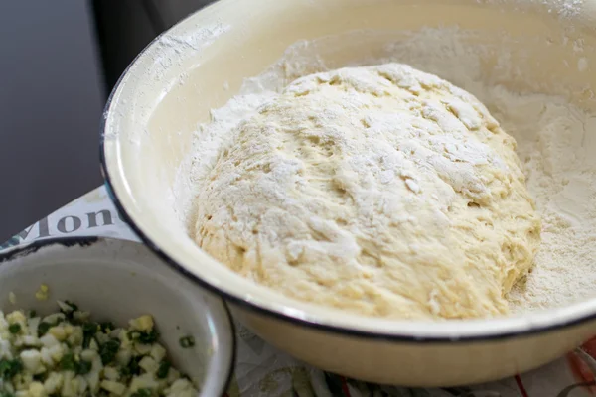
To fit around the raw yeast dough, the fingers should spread 20.0 cm.
